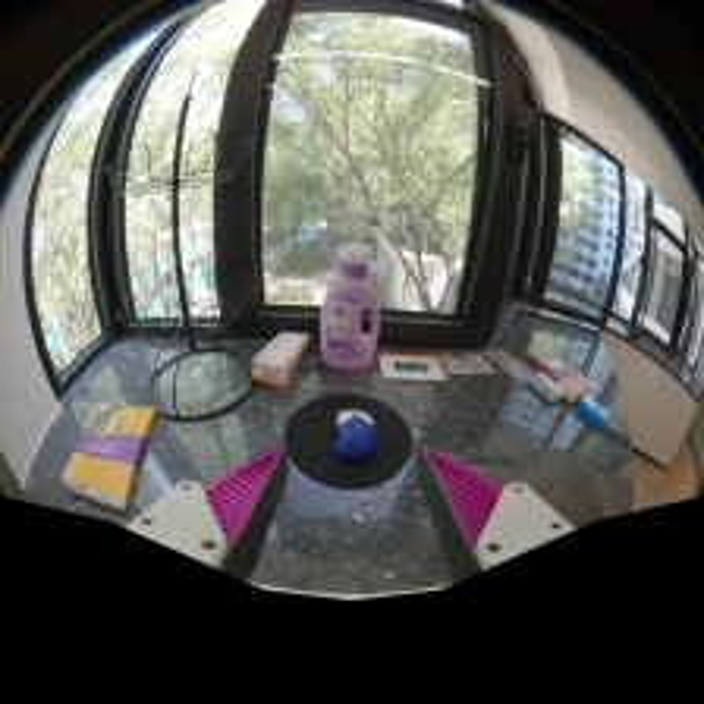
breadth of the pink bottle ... 11.8cm
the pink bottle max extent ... 26.5cm
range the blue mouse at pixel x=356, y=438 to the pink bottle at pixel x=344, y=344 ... 24.7cm
